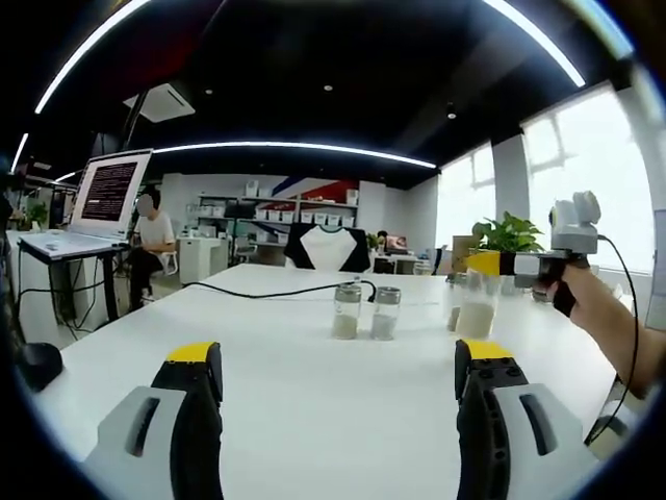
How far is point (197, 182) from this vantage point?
460.1cm

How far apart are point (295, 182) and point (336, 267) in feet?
14.494

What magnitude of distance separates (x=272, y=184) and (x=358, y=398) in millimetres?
5428

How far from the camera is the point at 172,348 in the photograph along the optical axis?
208mm

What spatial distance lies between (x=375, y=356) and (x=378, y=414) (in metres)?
0.125

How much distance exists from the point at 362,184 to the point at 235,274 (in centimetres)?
485.4

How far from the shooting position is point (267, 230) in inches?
197.40

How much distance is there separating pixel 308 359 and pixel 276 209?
203.12 inches

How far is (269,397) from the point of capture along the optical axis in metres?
0.176

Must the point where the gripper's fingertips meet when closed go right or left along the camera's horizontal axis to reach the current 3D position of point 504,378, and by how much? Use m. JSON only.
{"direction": "right", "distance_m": 0.066}

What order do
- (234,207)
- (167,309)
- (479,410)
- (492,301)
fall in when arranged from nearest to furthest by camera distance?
(479,410) → (492,301) → (167,309) → (234,207)

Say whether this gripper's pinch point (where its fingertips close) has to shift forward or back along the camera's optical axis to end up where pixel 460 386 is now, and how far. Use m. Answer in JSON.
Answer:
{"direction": "back", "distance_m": 0.050}

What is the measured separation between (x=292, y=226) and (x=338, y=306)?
0.932m

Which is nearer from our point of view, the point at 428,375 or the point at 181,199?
the point at 428,375

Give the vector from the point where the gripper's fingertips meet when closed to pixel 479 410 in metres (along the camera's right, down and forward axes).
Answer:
(0.050, 0.005, -0.077)

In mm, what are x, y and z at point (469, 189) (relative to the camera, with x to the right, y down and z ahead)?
(2135, -965, 3083)

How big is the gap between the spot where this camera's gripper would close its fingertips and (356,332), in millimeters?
255

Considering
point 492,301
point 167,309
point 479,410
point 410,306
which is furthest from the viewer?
point 410,306

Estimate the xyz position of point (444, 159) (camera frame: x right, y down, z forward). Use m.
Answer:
(2.012, -1.690, 3.655)

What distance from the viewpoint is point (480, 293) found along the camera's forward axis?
0.230 meters

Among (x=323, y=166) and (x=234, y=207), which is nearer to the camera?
(x=234, y=207)

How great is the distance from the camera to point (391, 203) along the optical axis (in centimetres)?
533.6

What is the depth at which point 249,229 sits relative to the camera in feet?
16.163

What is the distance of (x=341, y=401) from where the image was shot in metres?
0.186

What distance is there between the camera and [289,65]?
5.477ft

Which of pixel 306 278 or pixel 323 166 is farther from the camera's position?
pixel 323 166

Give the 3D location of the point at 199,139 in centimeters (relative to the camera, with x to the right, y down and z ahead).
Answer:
(-267.0, -204.5, 313.5)
